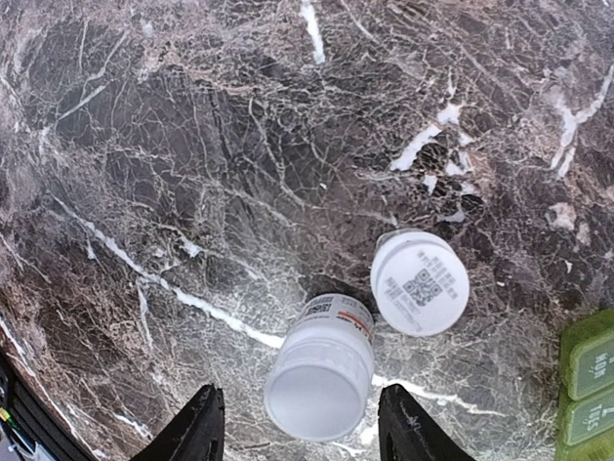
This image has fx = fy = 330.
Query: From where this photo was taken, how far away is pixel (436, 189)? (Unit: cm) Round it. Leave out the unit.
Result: 13
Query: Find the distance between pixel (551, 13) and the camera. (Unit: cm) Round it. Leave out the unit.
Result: 10
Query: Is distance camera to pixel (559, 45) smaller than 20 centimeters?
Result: yes
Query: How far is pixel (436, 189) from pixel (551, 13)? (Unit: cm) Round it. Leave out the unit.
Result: 11
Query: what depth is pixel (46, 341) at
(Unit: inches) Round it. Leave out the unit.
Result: 7
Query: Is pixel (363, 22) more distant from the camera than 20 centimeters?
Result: no
